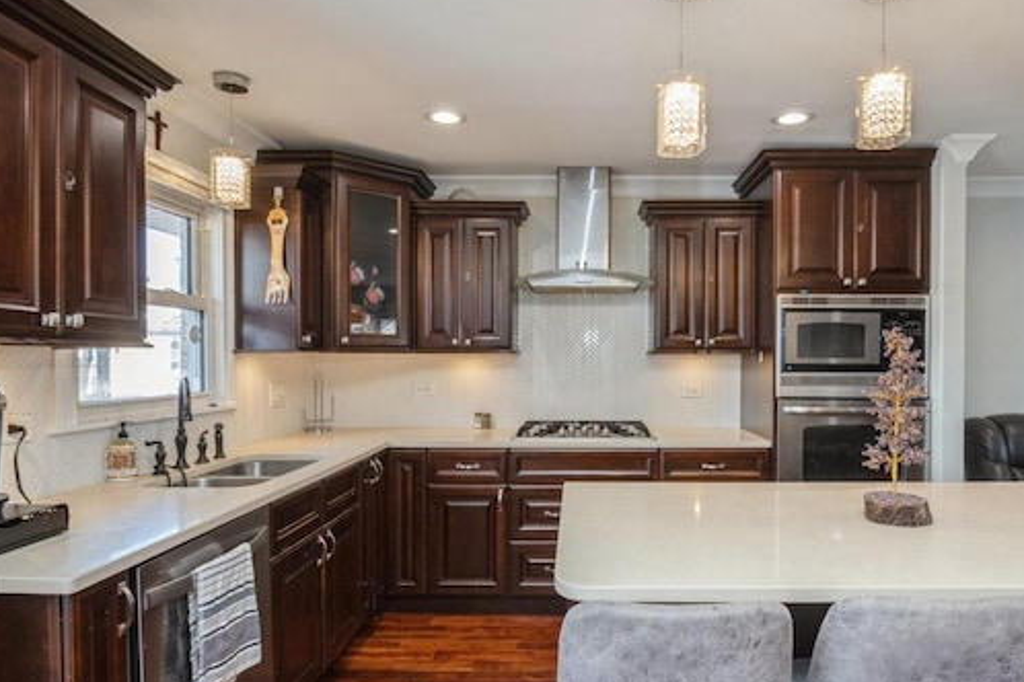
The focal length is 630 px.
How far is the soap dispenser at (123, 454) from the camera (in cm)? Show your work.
Opposite edges: (121, 421), (121, 479)
Actual span ≈ 21.3 cm
Span in pixels = 479 - 421 = 58 px
Distance from the camera = focal length · actual span / span in pixels = 630 · 21.3 / 58 = 231.4 cm
